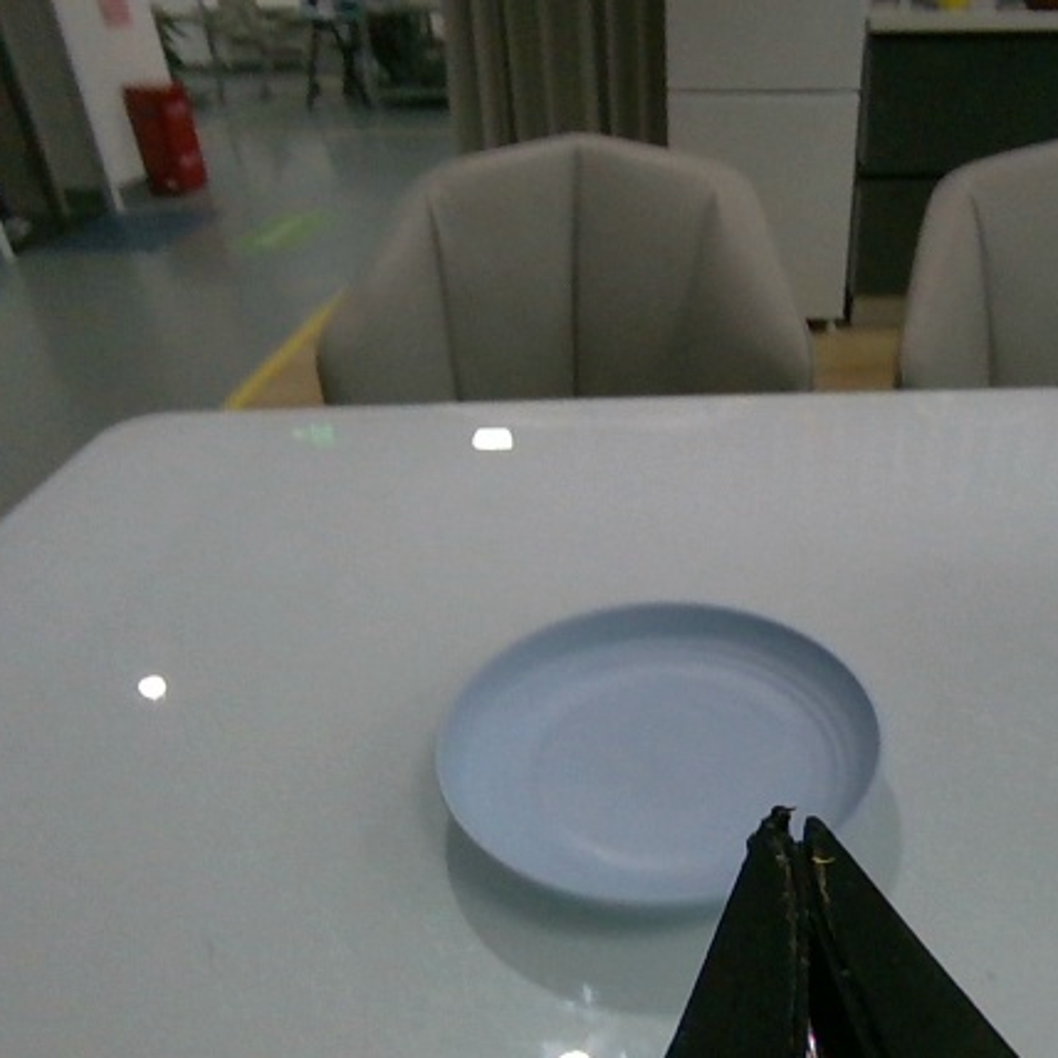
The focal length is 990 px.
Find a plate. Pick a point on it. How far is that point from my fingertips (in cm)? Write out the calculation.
Where the fingertips would meet: at (763, 814), depth ≈ 10.2 cm
Plate: at (614, 755), depth ≈ 46.1 cm
Forward = object depth - fingertip depth = 46.1 - 10.2 = 35.9 cm
Right of the fingertips ≈ -3.8 cm
Down from the fingertips ≈ 4.8 cm
Total distance = √(forward² + right² + down²) = √(35.9² + (-3.8)² + 4.8²) = 36.4 cm
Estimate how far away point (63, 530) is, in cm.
66.8
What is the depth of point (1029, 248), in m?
0.981
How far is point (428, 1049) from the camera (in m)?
0.342
